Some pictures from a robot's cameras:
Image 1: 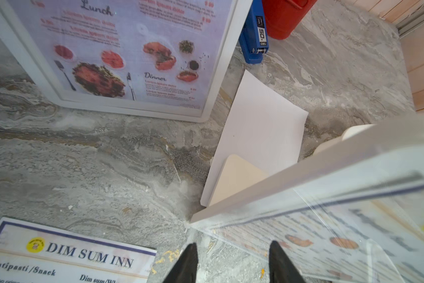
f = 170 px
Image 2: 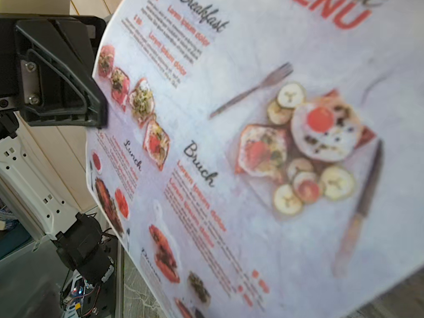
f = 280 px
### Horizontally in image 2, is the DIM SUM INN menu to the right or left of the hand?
right

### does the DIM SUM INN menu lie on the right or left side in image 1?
left

